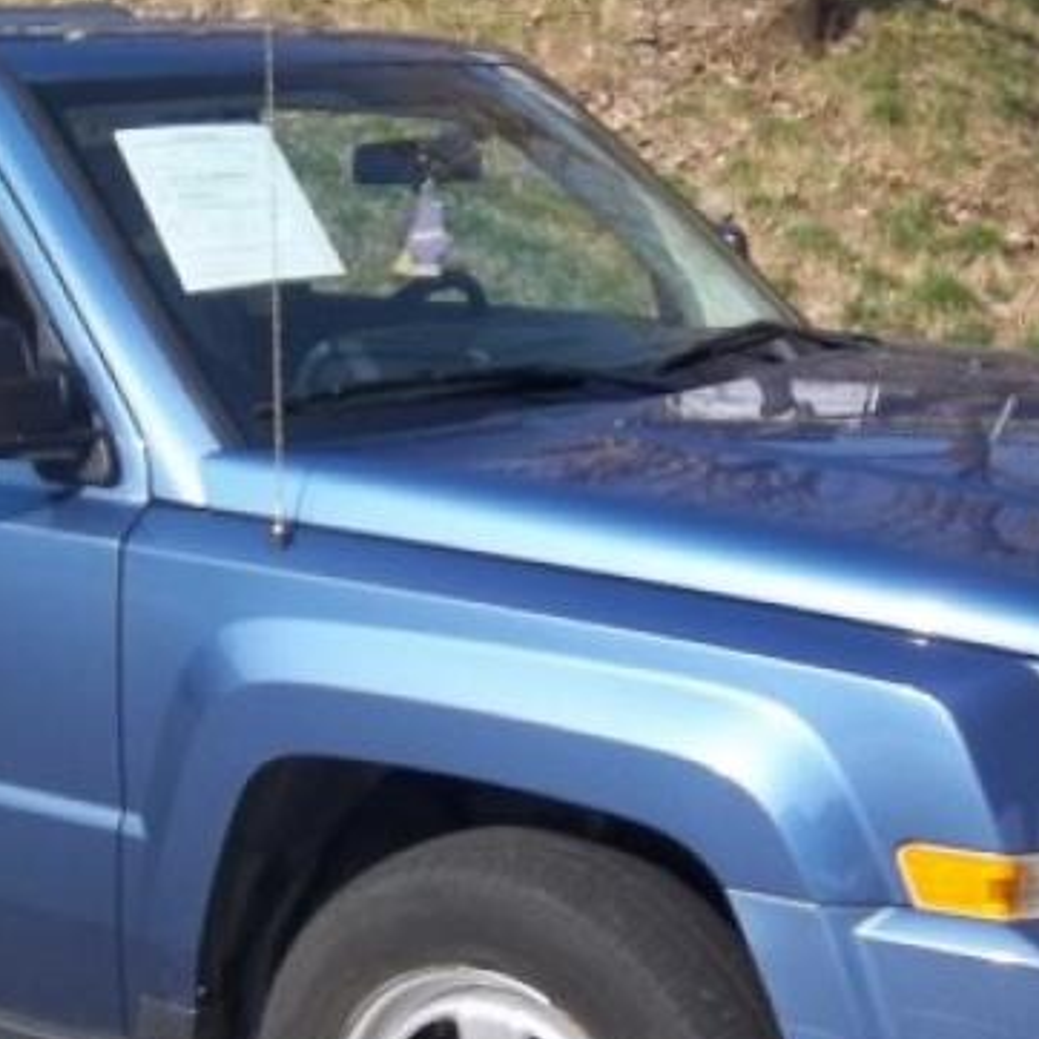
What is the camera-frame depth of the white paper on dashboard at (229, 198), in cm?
468.0
